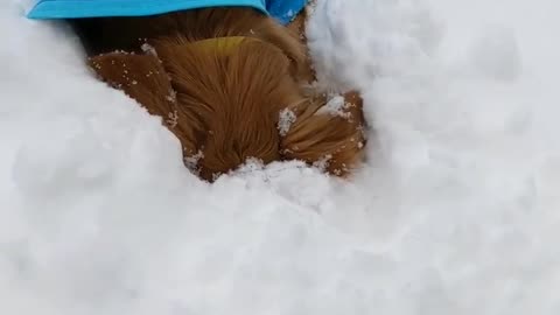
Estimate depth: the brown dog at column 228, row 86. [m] From where the picture was taken, the brown dog at column 228, row 86 is about 1.4 metres away.
